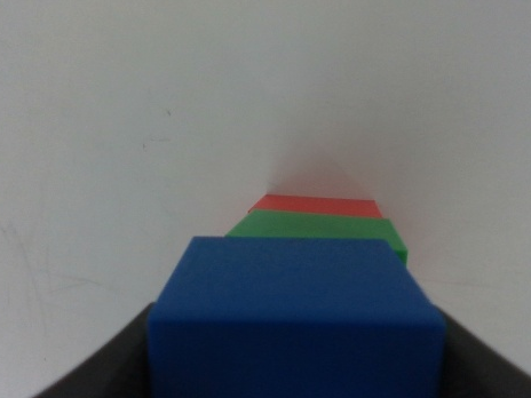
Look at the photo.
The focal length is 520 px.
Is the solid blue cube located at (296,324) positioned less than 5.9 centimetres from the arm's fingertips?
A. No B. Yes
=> B
